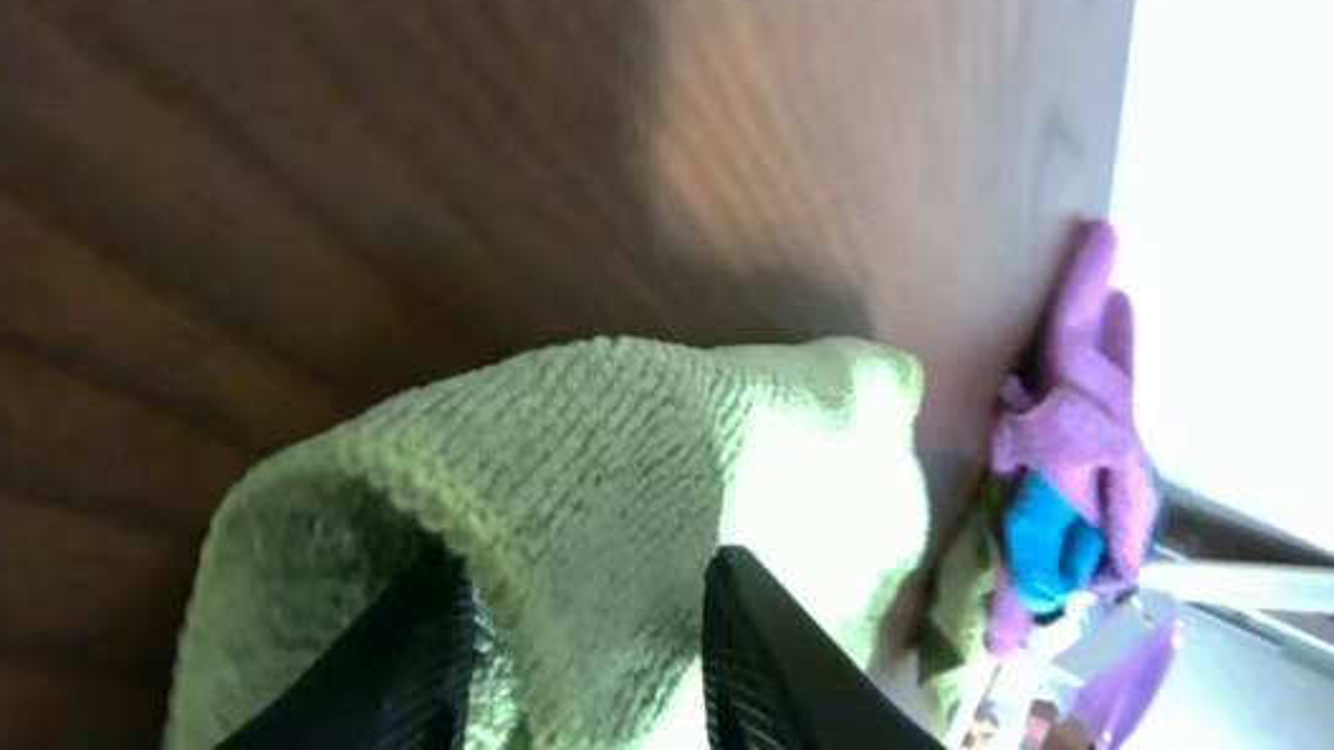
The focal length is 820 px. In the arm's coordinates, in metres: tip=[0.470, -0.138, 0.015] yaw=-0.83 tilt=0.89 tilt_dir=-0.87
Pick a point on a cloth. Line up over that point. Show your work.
Cloth: at (605, 458)
Where the gripper would land: (571, 586)
Offset right in the image ≈ 0.007 m
Offset up in the image ≈ 0.015 m
Image right, in the arm's axes = (cos(yaw), sin(yaw)) = (cos(-0.83), sin(-0.83)) = (0.675, -0.738)
Image up, in the arm's axes = (-sin(yaw), cos(yaw)) = (0.738, 0.675)
Move = offset right * image right + offset up * image up = 0.007 * (0.675, -0.738) + 0.015 * (0.738, 0.675) = (0.016, 0.005) m
New position = tip + move = (0.470, -0.138) + (0.016, 0.005) = (0.486, -0.133) m
Length of the move = sqrt(0.016^2 + 0.005^2) = 0.017 m
Lined up before the move (within 0.02 m)? 0.017 < 0.02, so yes
